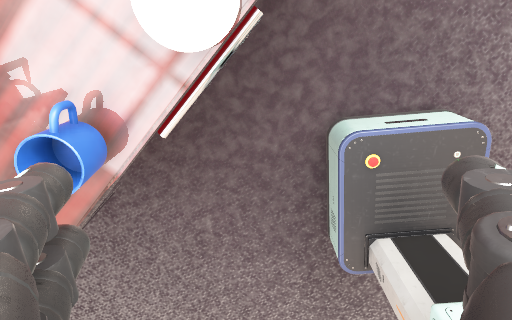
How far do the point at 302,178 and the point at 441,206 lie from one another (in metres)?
0.51

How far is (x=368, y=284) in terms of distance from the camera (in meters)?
1.59

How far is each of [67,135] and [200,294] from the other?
132.3 cm

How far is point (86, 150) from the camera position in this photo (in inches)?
18.29

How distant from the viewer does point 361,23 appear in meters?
1.20

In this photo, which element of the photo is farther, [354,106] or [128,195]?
[128,195]

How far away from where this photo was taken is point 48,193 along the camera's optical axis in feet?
0.42

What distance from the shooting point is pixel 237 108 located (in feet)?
4.27

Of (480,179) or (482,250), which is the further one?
(480,179)

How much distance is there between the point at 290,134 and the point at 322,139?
128 mm

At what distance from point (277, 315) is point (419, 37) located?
1.34 m

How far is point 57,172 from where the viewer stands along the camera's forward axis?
0.468 ft

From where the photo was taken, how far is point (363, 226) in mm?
1184

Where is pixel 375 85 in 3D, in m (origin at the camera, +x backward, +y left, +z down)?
(-1.277, -0.445, -0.277)

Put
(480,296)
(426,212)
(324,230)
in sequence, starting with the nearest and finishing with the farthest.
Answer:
1. (480,296)
2. (426,212)
3. (324,230)

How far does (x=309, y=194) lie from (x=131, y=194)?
73.8 centimetres

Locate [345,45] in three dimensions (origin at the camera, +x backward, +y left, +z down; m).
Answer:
(-1.227, -0.320, -0.410)

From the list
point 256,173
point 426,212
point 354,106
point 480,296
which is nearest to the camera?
point 480,296

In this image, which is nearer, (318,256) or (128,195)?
(128,195)

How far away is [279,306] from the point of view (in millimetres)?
1628

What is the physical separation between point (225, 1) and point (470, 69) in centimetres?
116.5

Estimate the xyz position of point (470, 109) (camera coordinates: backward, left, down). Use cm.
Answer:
(-131.1, -82.1, -19.3)

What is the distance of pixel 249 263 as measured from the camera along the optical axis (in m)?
1.54
